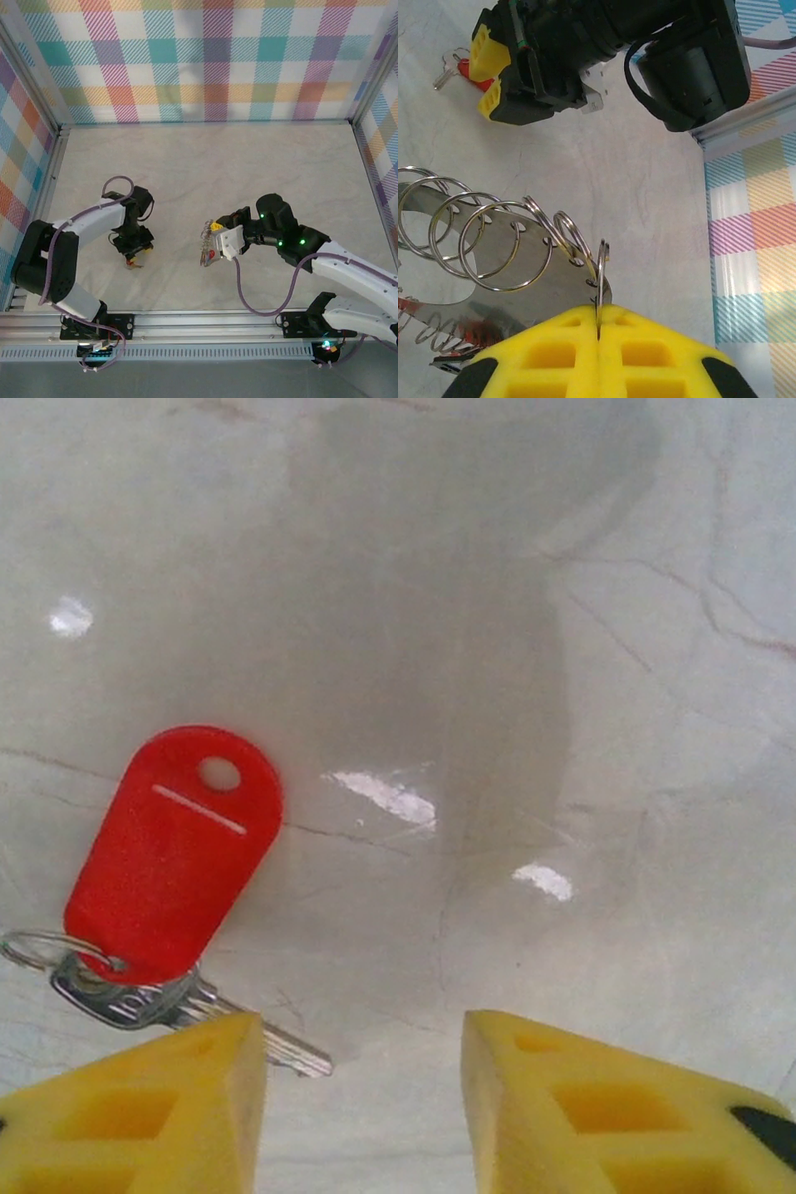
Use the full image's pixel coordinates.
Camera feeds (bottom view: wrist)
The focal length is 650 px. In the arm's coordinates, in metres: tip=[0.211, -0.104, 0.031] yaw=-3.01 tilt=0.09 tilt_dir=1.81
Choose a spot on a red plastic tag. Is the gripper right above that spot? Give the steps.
Red plastic tag: at (176, 845)
Where the gripper would land: (360, 957)
Offset right in the picture ≈ -0.026 m
Offset up in the picture ≈ 0.026 m
Picture right, in the arm's axes = (cos(yaw), sin(yaw)) = (cos(-3.01), sin(-3.01)) = (-0.991, -0.131)
Picture up, in the arm's axes = (-sin(yaw), cos(yaw)) = (0.131, -0.991)
Move = offset right × picture right + offset up × picture up = -0.026 × (-0.991, -0.131) + 0.026 × (0.131, -0.991) = (0.029, -0.022) m
Goal = tip + move = (0.211, -0.104) + (0.029, -0.022) = (0.240, -0.126) m
Distance to move = √(0.029² + (-0.022)²) = 0.036 m
Lined up (within 0.02 m)? 0.036 ≥ 0.02, so no
